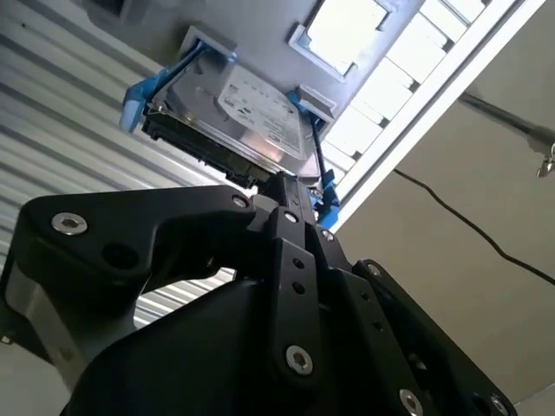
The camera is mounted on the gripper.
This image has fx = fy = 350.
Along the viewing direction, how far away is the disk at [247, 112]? approximately 7.9in
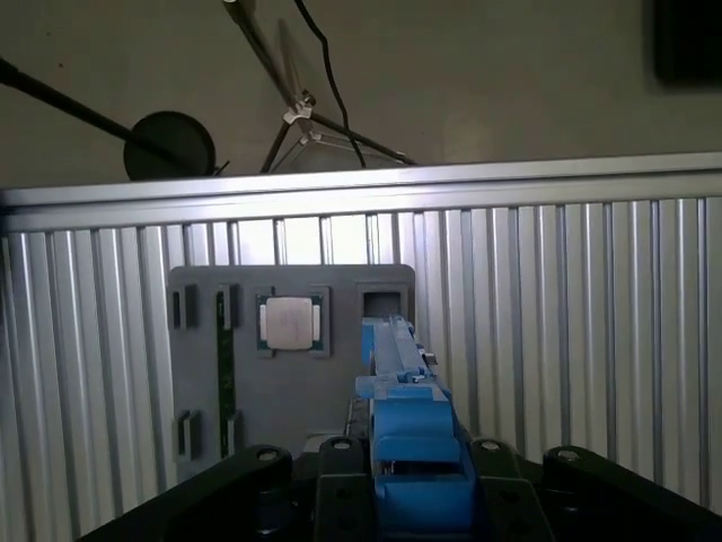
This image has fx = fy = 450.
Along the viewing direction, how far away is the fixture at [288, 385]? approximately 14.7in
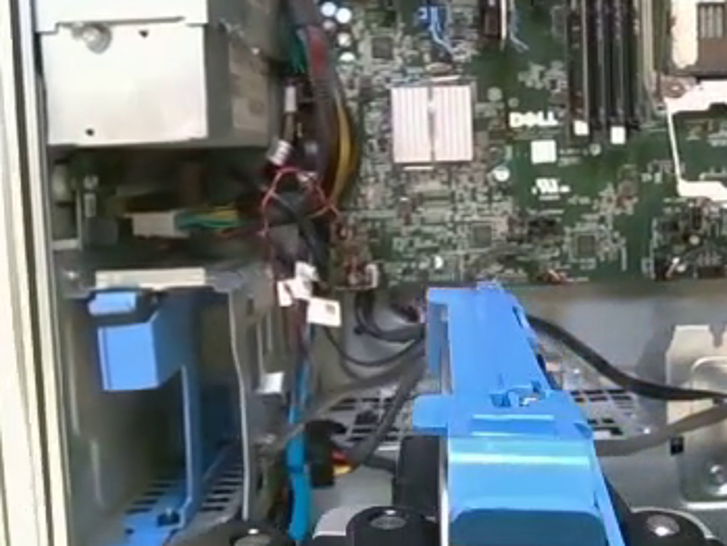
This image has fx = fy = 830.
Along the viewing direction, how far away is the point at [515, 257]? approximately 18.3in
